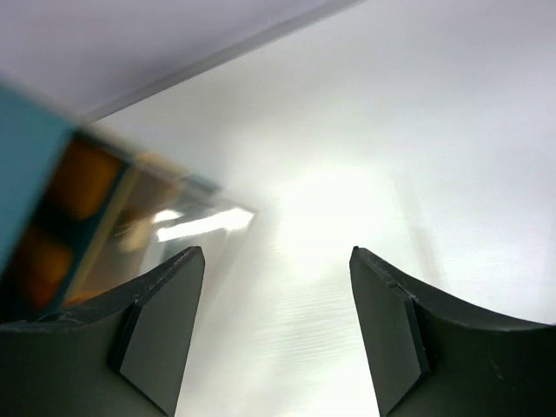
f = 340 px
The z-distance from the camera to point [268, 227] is 0.44 metres.
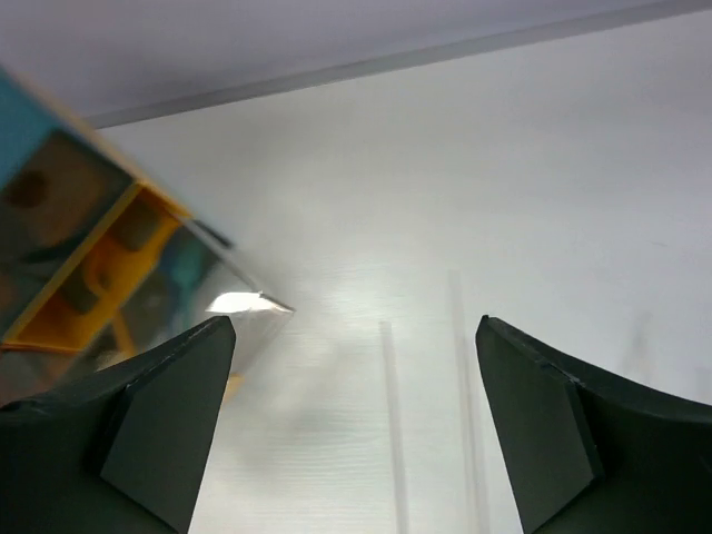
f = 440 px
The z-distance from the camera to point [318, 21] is 0.49 metres.
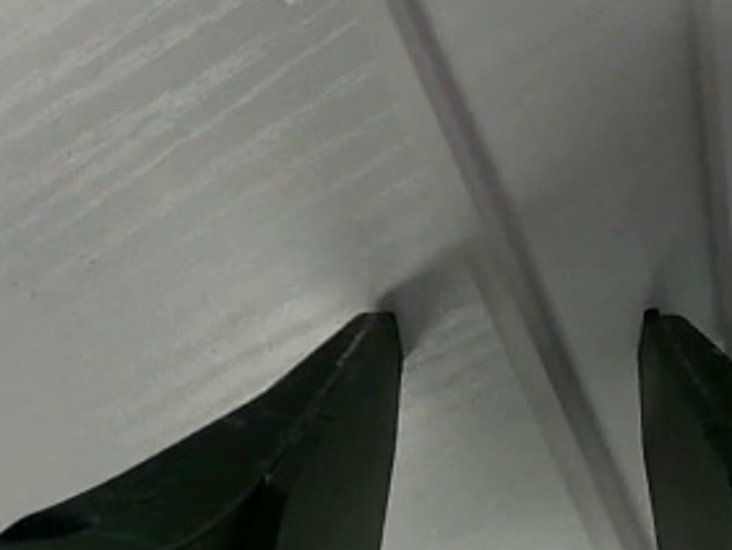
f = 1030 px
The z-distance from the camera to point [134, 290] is 0.15 metres.
